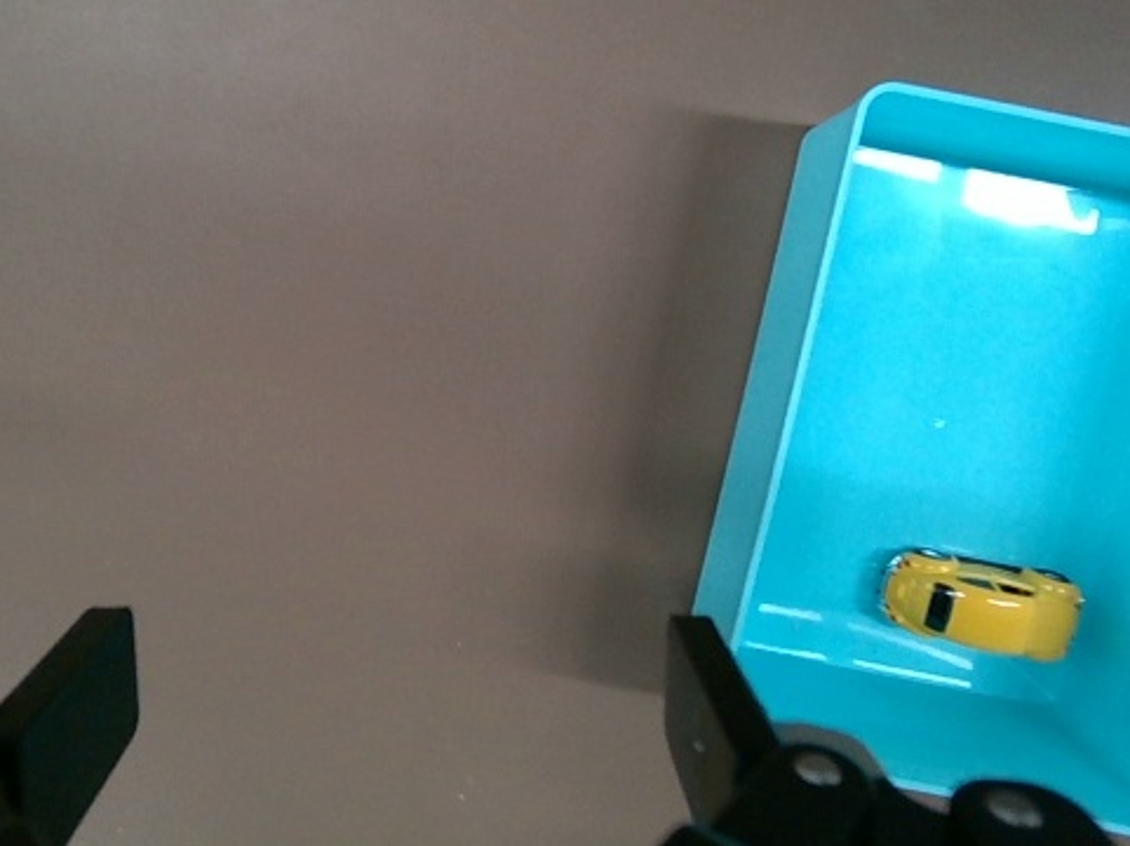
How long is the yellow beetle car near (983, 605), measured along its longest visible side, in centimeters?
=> approx. 10.2 centimeters
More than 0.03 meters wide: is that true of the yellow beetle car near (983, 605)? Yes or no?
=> yes
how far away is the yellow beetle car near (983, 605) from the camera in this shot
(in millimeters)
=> approx. 478 millimeters
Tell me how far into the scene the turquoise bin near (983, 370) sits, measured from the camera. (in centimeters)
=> approx. 49.5 centimeters
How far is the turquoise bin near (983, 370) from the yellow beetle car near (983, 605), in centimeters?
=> approx. 12.5 centimeters
